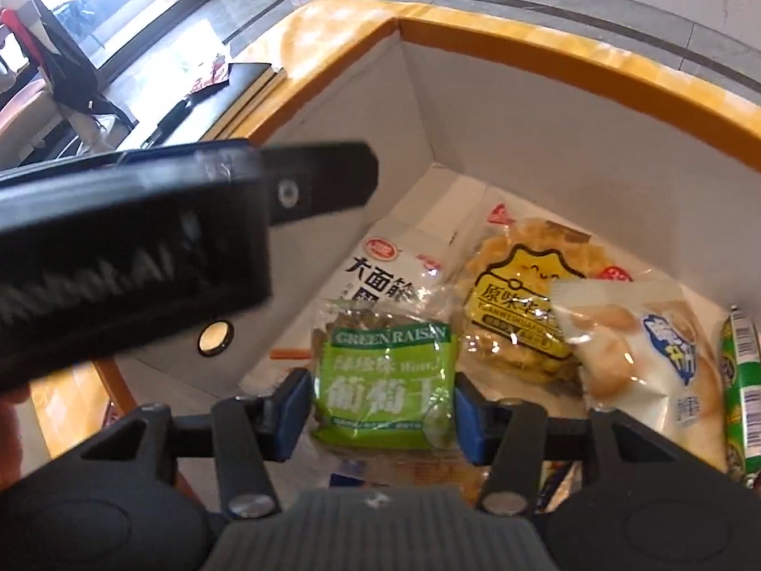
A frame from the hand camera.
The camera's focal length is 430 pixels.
* **required jaw opening for the green raisin packet at (x=385, y=385) (centimeters):** 4
* **camera range to the box at (x=500, y=121) (centimeters):** 21
* **depth to the green raisin packet at (x=385, y=385) (centimeters):** 13
